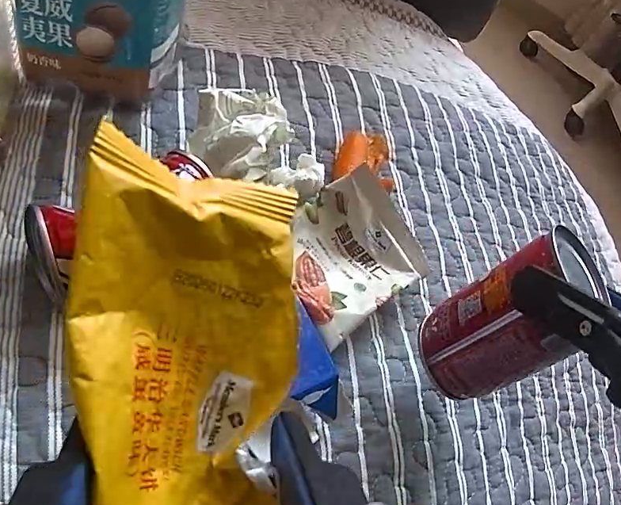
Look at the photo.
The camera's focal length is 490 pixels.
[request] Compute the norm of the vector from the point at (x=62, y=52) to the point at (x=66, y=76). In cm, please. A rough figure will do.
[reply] 2 centimeters
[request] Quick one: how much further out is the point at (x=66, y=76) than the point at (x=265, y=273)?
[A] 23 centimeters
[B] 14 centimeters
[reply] [B]
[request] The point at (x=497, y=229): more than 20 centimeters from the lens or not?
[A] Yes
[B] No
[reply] [A]
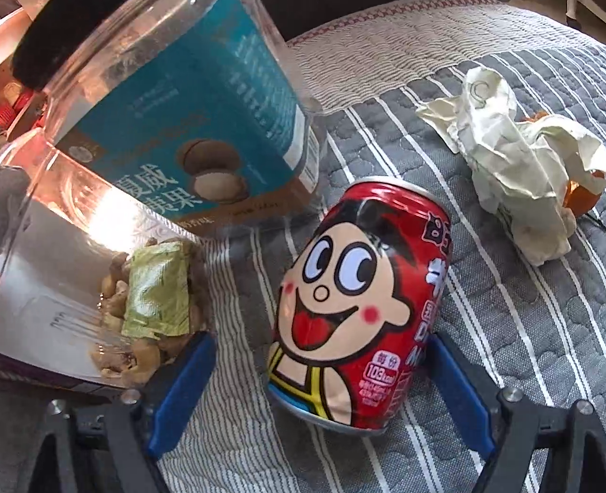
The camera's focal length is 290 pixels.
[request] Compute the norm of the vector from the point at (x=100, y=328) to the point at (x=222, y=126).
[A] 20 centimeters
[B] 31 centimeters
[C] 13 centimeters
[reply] [C]
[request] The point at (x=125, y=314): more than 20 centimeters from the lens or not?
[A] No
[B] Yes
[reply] [A]
